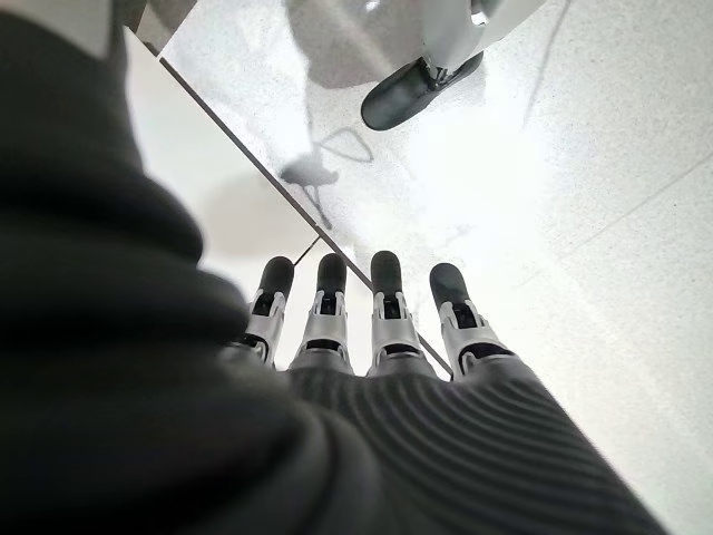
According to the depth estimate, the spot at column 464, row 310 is 4.1 inches from the camera.
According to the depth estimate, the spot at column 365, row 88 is 18.9 inches from the camera.
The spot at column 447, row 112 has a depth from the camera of 18.6 inches.
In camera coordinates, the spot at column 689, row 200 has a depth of 17.7 inches.
